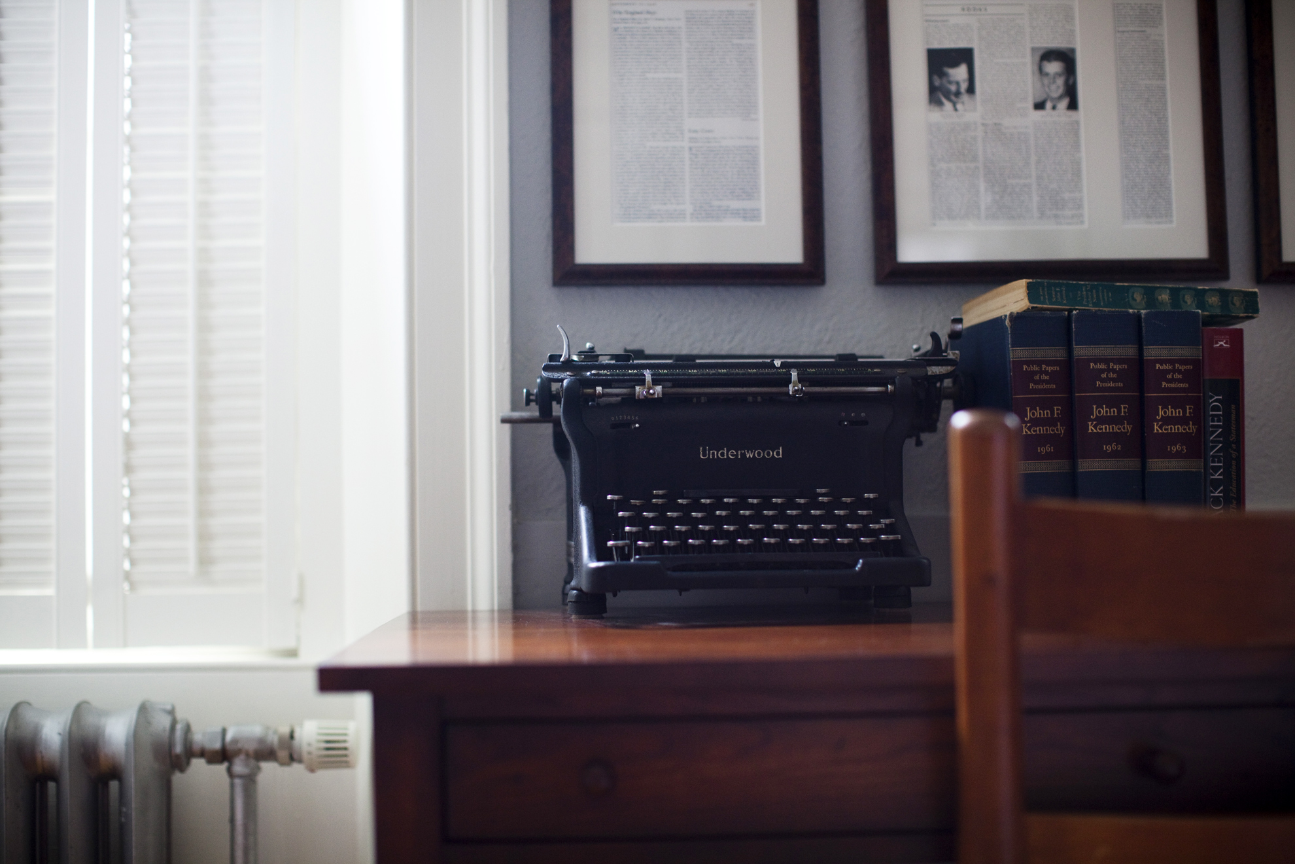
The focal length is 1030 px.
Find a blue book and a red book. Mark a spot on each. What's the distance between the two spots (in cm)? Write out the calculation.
Blue book: pixel (1172, 408), depth ≈ 95.1 cm
Red book: pixel (1224, 417), depth ≈ 97.6 cm
Gap across the image ≈ 6.2 cm
Depth gap = 97.6 - 95.1 = 2.5 cm
Distance = √(gap across the image² + depth gap²) = √(6.2² + 2.5²) = 6.7 cm
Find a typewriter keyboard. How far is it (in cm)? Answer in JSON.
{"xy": [745, 525], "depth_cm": 91.0}
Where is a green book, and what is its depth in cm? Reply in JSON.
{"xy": [1112, 300], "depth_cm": 97.1}
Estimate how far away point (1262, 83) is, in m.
1.128
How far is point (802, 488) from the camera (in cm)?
94.2
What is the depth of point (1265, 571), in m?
0.554
